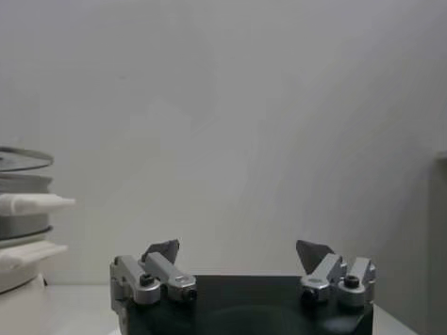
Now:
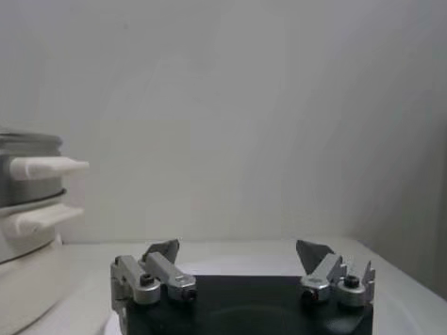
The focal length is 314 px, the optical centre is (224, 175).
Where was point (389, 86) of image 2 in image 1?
[370, 131]
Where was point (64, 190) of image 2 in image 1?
[50, 227]
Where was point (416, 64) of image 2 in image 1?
[393, 112]
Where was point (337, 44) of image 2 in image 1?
[319, 93]
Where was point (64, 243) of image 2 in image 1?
[46, 283]
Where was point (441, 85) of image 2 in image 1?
[418, 131]
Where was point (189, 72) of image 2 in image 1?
[180, 117]
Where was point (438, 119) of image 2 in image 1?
[419, 163]
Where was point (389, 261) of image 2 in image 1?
[380, 305]
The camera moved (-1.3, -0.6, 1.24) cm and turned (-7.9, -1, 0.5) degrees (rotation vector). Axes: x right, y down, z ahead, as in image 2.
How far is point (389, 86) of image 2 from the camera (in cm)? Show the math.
Match in image 1: (370, 131)
Lens distortion: small
With the camera's turn undone = (370, 131) rotated by (7.9, 1, -0.5) degrees = (381, 84)
Shift in x = 381 - 389 = -8 px, too small to triangulate
Depth ≈ 66.3 cm
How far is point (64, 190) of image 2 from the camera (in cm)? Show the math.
Match in image 1: (50, 227)
Lens distortion: small
With the camera's turn undone = (50, 227) rotated by (7.9, 1, -0.5) degrees = (60, 184)
Shift in y = 184 - 190 = -6 px, too small to triangulate
Depth ≈ 40.7 cm
